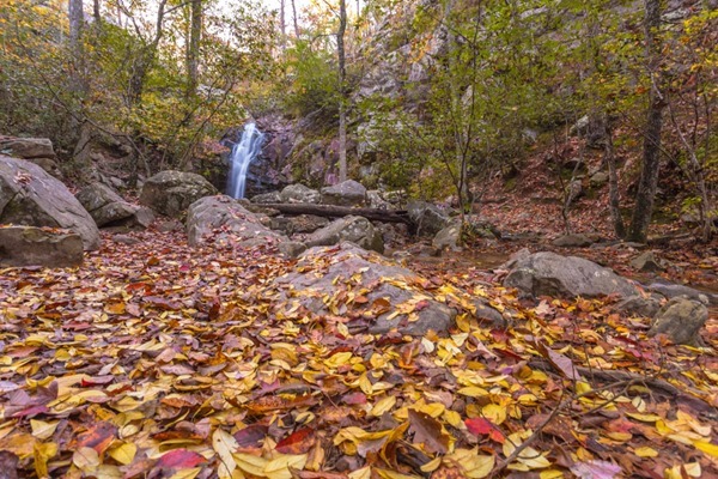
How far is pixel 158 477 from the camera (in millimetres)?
1067

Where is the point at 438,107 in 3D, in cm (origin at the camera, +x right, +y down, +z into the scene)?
(164, -272, 737)

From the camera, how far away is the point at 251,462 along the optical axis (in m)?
1.11

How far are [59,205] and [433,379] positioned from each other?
641cm

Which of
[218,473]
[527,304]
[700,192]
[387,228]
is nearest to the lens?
[218,473]

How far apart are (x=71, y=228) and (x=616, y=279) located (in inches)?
273

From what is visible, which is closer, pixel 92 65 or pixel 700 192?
pixel 700 192

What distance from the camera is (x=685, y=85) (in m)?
5.49

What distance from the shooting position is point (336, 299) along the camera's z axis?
8.71ft

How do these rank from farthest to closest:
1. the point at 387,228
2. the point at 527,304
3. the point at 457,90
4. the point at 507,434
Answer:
the point at 387,228 > the point at 457,90 > the point at 527,304 > the point at 507,434

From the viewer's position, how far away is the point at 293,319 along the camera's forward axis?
2.51m

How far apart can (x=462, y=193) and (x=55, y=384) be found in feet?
22.3

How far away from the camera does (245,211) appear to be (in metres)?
7.43

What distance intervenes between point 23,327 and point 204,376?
4.38 ft

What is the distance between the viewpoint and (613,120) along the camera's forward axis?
10.3 metres

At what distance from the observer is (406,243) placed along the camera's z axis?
27.2 feet

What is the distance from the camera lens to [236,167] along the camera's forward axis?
1766cm

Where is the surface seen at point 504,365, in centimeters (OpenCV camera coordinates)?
(76, 66, 188)

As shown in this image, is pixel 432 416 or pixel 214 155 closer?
pixel 432 416

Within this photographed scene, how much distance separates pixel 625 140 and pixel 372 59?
13199 mm

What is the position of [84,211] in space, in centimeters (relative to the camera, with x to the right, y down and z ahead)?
(-446, -46, 581)

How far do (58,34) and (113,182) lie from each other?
625 centimetres

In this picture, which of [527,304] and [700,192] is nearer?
[527,304]
